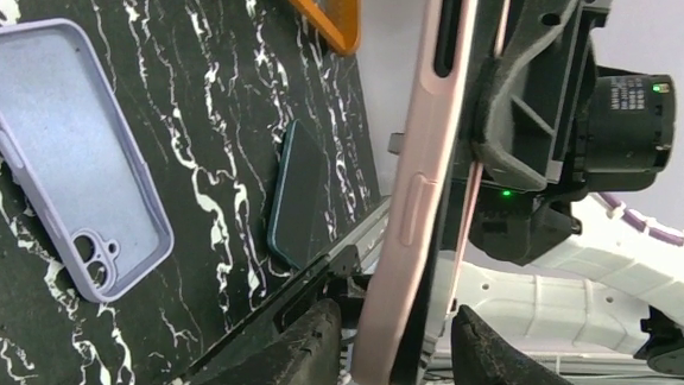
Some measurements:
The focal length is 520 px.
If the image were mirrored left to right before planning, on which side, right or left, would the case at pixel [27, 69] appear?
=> right
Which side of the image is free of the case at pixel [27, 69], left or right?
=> right
